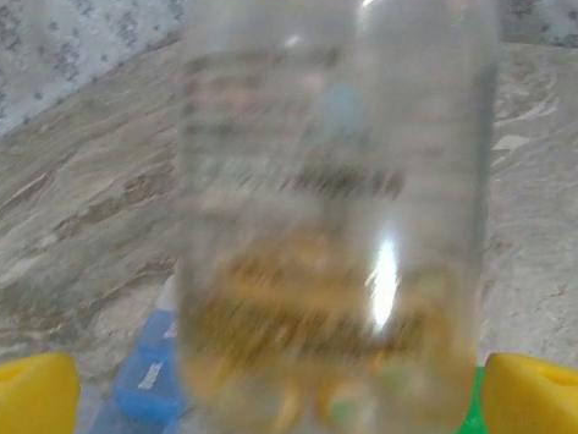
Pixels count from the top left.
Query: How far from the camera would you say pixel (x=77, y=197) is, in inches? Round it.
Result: Estimated at 17in.
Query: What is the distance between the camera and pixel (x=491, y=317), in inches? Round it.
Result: Looks like 11in.
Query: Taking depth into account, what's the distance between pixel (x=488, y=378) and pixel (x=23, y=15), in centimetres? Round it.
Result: About 61cm, straight-line.
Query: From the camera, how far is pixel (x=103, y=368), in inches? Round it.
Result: I'd estimate 11in.
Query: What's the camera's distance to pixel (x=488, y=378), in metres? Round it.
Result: Depth: 0.09m.
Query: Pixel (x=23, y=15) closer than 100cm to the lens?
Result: Yes
